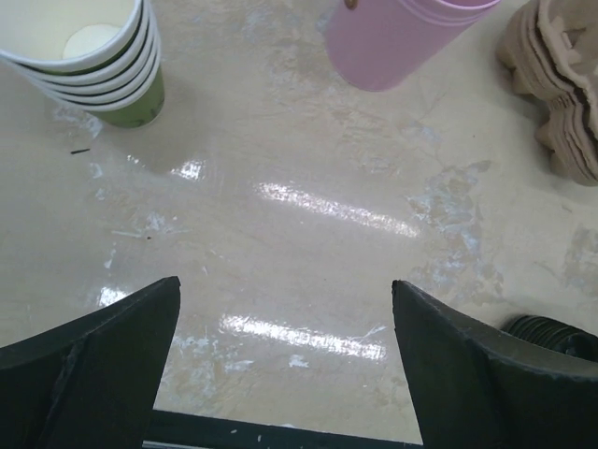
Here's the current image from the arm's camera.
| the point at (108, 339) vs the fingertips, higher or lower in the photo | Lower. |
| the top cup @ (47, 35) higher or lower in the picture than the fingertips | Higher. |
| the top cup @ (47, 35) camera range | 21.6 cm. |
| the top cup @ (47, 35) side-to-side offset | Left 14.5 cm. |
